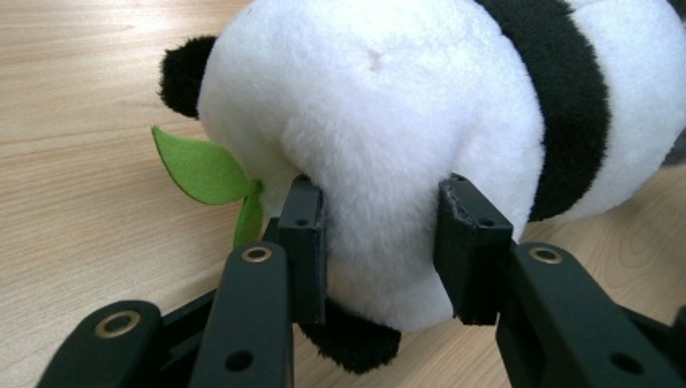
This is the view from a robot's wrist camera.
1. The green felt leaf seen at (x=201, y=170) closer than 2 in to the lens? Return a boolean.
false
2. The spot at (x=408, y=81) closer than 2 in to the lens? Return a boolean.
false
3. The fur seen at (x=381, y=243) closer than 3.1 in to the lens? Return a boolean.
false
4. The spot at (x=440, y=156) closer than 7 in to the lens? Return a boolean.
true
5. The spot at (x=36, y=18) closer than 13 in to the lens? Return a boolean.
true
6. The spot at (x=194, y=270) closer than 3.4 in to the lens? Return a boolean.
false
